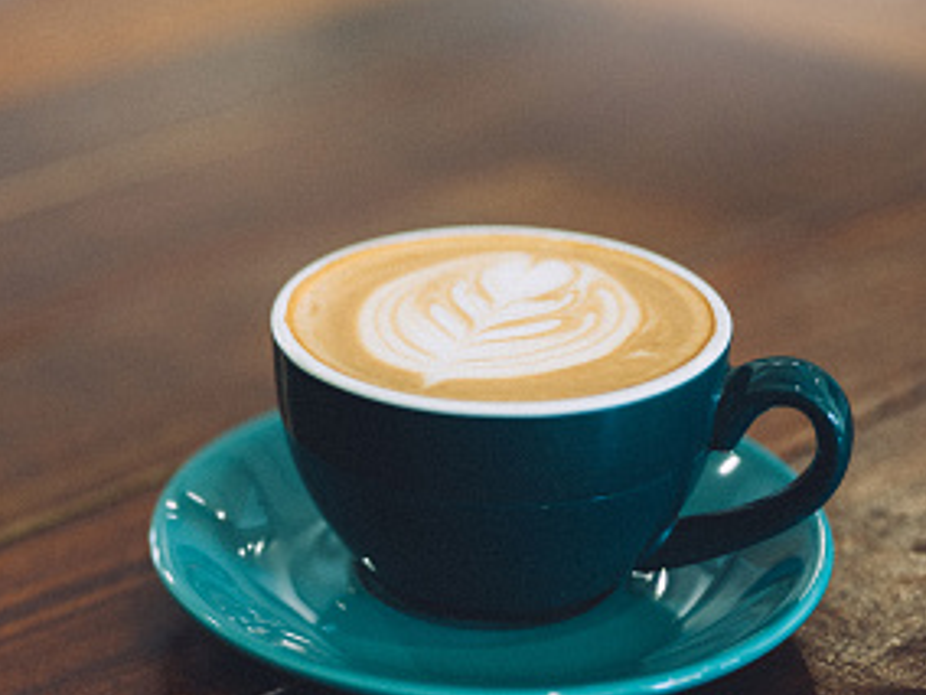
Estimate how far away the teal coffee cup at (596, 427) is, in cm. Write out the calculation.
Edges: (280, 423), (853, 423)
True size ≈ 13.3 cm
Size in pixels = 853 − 280 = 573 px
Focal length ≈ 1720 px
Depth = focal length × true size ÷ size in pixels = 1720 × 13.3 ÷ 573 = 39.9 cm
